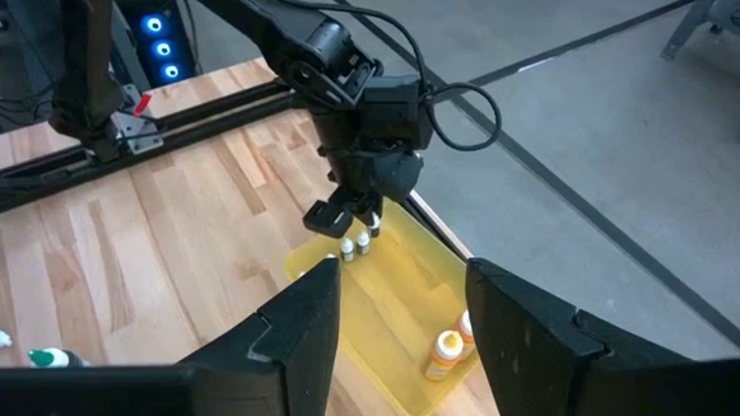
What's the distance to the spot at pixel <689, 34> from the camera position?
About 257.9 cm
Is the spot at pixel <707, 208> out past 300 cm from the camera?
No
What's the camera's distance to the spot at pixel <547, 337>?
About 7.2 cm
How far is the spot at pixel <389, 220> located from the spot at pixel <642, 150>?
About 199.5 cm
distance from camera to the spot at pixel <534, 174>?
About 193.7 cm
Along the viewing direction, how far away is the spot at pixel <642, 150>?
About 207.6 cm
